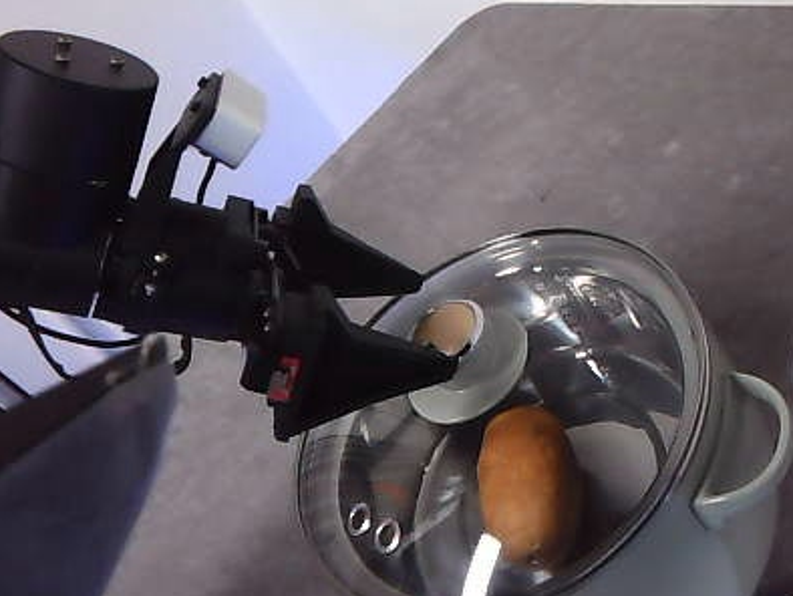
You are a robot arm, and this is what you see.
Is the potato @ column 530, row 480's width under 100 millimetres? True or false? True.
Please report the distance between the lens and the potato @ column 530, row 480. 474 millimetres.
